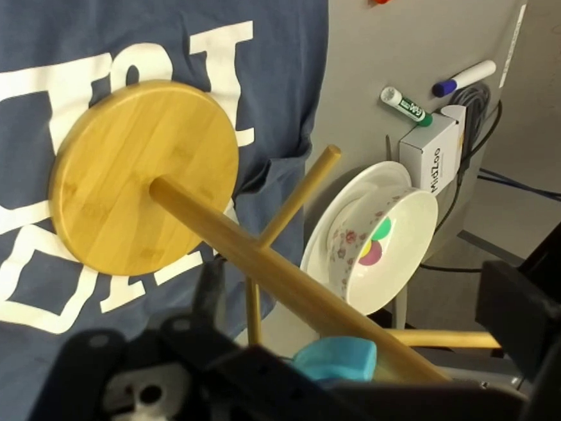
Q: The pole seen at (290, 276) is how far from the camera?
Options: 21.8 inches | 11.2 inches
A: 11.2 inches
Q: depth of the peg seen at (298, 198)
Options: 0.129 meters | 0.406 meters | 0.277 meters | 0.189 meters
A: 0.277 meters
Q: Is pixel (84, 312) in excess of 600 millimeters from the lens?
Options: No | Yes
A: No
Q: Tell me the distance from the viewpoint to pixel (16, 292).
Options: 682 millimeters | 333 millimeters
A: 333 millimeters
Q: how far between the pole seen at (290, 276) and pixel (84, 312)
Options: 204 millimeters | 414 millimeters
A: 204 millimeters
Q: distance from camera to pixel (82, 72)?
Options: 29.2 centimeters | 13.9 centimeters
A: 29.2 centimeters
